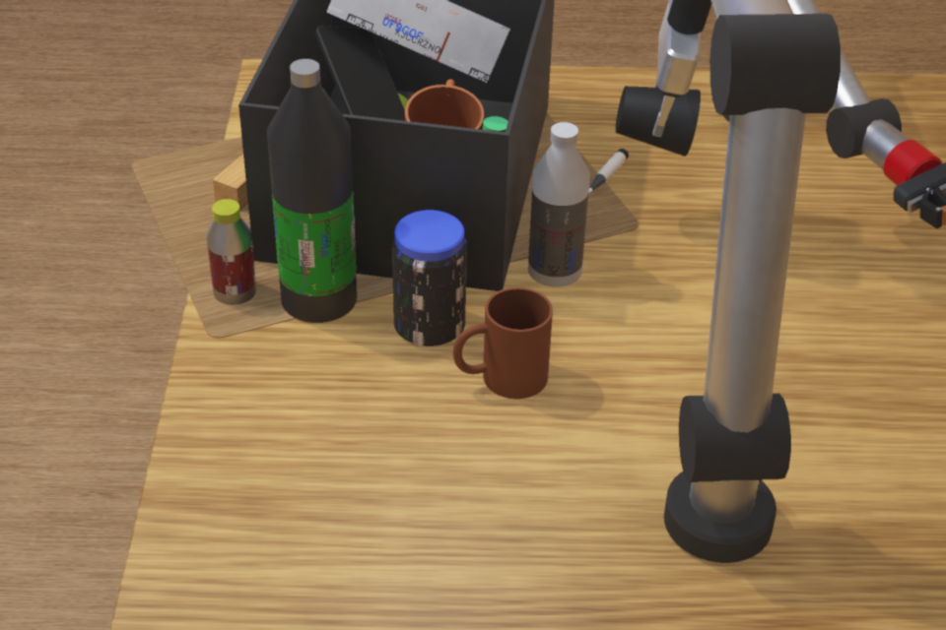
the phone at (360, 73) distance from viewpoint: 1.80 meters
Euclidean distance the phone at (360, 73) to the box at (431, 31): 0.10 meters
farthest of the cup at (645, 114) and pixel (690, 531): The cup at (645, 114)
